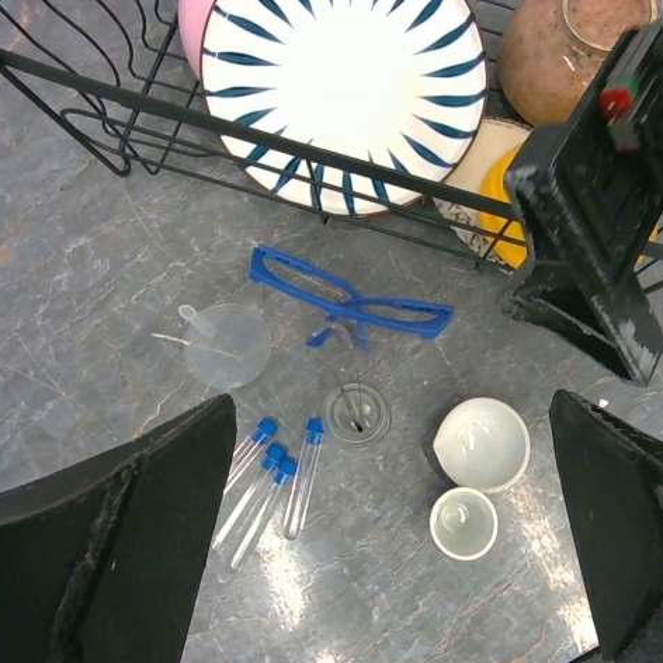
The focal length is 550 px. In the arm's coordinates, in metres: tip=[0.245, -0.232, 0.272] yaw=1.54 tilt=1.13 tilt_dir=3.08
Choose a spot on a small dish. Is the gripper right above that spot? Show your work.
Small dish: pixel (482, 441)
Spot straight below the gripper: (373, 452)
Offset right in the image ≈ 0.077 m
Offset up in the image ≈ 0.006 m
Image right, in the arm's axes = (cos(yaw), sin(yaw)) = (cos(1.54), sin(1.54)) = (0.031, 1.000)
Image up, in the arm's axes = (-sin(yaw), cos(yaw)) = (-1.000, 0.031)
Move = offset right · image right + offset up · image up = 0.077 · (0.031, 1.000) + 0.006 · (-1.000, 0.031) = (-0.004, 0.077) m
New position = tip + move = (0.245, -0.232) + (-0.004, 0.077) = (0.241, -0.155) m
Distance to move = √((-0.004)² + 0.077²) = 0.077 m
Lined up (within 0.02 m)? 0.077 ≥ 0.02, so no
